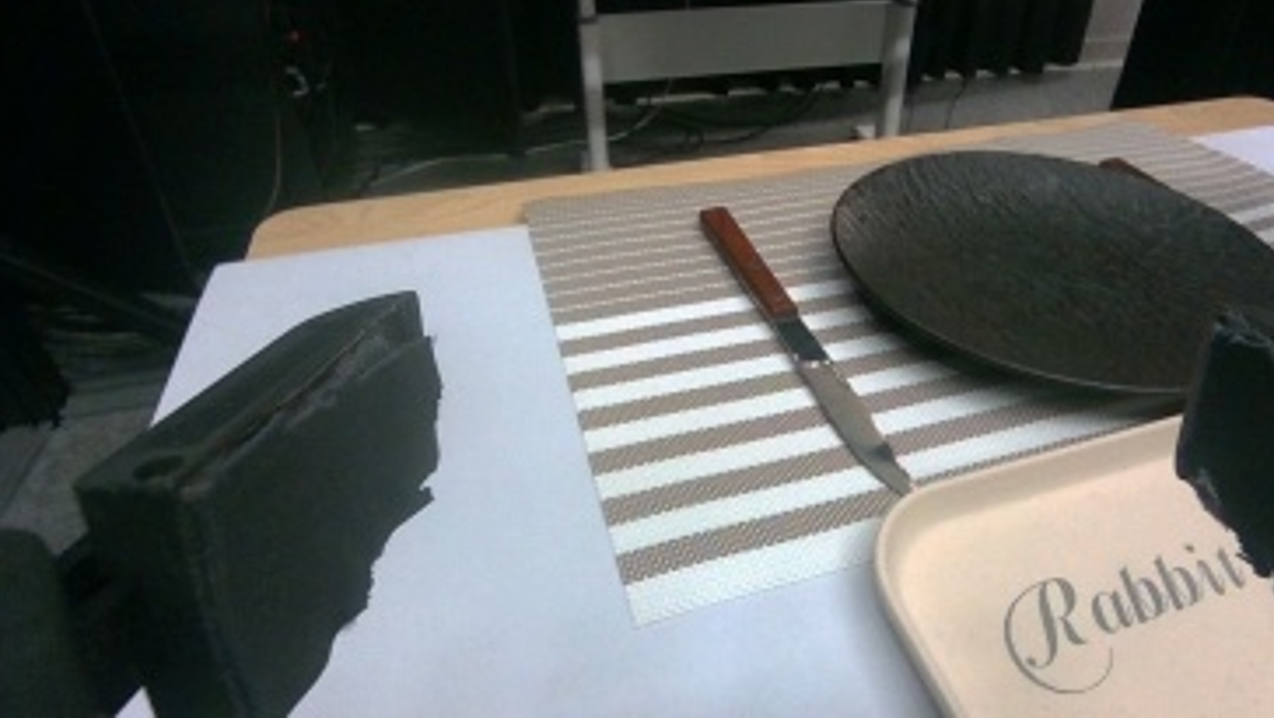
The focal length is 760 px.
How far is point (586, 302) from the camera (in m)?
0.341
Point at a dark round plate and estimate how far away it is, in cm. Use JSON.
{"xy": [1062, 271], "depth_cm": 35.8}
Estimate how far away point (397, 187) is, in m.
1.777
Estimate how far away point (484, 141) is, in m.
1.705
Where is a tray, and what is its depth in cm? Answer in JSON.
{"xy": [1062, 548], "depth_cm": 23.3}
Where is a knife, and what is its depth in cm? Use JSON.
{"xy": [841, 404], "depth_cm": 28.7}
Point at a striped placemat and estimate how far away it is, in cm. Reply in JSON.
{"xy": [743, 506], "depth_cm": 24.9}
